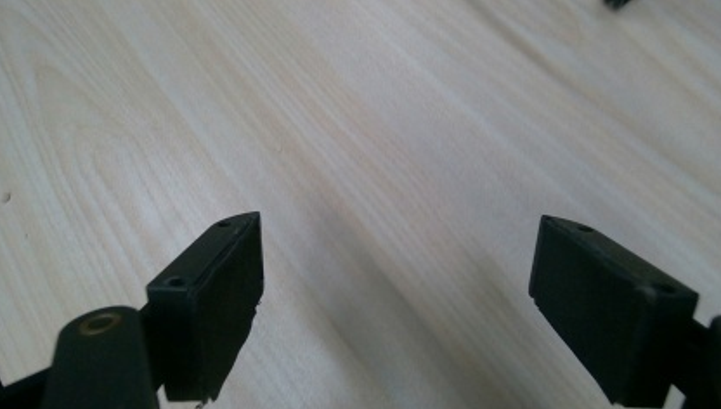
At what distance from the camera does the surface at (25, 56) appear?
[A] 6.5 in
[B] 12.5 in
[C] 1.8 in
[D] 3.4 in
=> A
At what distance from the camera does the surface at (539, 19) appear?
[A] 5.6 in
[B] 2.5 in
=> A
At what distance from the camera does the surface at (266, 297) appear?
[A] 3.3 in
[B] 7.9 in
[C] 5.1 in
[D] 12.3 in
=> C
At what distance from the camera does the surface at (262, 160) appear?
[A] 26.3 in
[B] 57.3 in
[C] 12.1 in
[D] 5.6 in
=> D
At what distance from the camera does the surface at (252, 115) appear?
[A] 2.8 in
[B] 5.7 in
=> B
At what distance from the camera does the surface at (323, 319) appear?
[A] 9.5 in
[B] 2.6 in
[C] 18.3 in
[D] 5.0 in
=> D
